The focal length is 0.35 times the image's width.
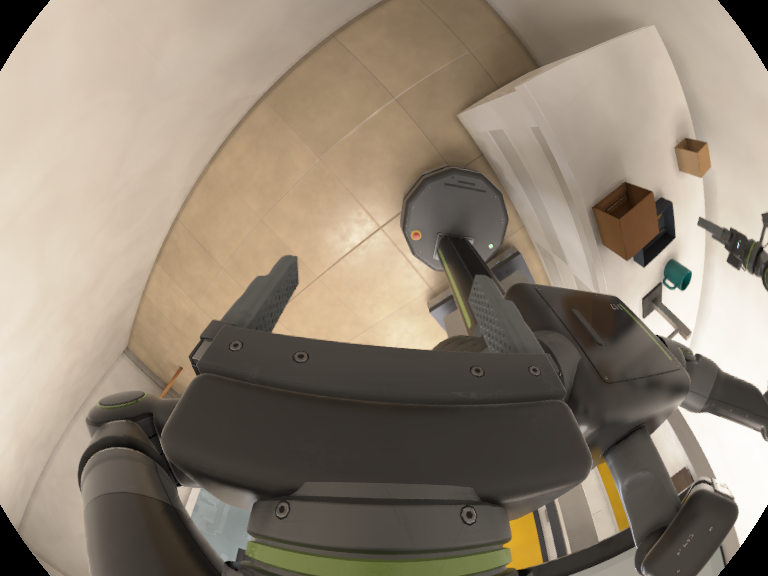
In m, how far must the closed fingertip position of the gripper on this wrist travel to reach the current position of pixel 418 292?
1.502

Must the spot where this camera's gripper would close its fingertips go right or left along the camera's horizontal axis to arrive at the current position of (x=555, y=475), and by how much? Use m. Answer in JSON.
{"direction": "right", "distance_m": 0.038}

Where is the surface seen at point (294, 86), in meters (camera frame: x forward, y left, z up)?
(1.048, 0.465, 1.047)

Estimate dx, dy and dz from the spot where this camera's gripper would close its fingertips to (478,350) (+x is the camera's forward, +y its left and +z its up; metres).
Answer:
(0.049, -0.079, -0.059)

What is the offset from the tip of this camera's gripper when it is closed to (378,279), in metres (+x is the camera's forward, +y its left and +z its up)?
(1.448, 0.035, 0.046)

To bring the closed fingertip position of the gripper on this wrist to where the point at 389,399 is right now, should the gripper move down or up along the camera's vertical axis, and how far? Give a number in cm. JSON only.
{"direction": "down", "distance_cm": 3.3}

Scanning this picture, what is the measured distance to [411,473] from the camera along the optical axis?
0.044 m

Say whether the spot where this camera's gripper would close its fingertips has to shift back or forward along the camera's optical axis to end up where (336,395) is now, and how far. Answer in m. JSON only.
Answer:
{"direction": "back", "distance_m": 0.102}

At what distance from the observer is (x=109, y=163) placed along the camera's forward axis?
1.612ft

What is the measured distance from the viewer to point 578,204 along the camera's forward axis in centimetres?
51.1

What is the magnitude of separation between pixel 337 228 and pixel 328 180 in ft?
0.909

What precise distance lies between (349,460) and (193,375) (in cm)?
314.0

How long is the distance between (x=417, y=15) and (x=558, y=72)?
1075 millimetres

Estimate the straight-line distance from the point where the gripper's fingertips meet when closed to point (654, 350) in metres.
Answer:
0.409

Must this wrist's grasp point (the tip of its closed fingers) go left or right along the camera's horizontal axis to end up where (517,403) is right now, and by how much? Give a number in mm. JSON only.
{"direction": "right", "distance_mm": 36}

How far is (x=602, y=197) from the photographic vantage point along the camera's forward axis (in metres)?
0.468

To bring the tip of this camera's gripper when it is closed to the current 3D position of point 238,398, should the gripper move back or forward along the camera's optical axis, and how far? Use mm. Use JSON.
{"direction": "back", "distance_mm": 111}

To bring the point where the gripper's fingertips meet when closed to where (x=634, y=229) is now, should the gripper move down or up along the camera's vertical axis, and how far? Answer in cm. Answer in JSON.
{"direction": "up", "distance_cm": 12.6}

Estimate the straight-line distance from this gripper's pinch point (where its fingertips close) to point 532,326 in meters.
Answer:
0.240

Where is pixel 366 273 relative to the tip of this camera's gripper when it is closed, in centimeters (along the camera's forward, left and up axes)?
(142.9, 10.7, 8.1)
